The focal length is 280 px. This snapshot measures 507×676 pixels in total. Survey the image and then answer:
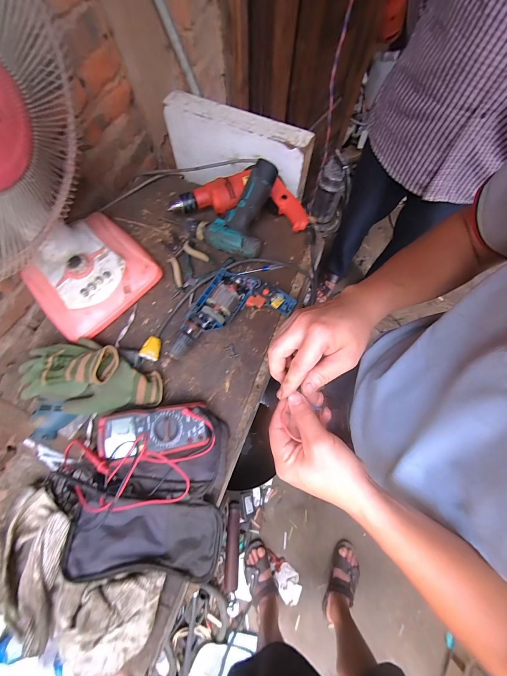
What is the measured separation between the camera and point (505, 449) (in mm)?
210

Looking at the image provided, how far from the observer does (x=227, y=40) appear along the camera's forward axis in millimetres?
746

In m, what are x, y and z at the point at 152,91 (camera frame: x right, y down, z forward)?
(-0.282, -0.689, 0.775)

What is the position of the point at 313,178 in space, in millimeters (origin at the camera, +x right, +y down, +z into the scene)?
(303, -799, 1388)

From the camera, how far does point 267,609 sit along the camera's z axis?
953 millimetres

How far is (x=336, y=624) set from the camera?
0.95 meters

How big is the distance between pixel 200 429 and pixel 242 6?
940 mm

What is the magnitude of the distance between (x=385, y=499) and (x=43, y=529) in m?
0.51

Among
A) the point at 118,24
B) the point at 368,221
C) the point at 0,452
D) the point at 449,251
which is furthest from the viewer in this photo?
the point at 368,221

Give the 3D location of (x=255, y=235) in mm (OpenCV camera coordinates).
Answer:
(6, -247, 667)

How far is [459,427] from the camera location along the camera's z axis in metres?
0.25

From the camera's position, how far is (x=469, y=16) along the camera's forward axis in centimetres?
45.8

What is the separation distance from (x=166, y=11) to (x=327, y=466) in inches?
35.34

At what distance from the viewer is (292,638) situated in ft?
3.53

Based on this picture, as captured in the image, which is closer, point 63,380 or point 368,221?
point 63,380

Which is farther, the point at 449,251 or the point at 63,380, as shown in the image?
the point at 63,380

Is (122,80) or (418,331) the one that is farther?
(122,80)

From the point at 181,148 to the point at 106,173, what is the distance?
0.21m

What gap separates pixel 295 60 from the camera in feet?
2.67

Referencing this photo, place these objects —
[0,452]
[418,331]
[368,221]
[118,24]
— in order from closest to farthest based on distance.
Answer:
[418,331] < [118,24] < [0,452] < [368,221]

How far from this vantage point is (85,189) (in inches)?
27.76

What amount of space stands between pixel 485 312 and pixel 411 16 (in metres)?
0.77

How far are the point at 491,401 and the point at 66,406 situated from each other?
60.5 cm
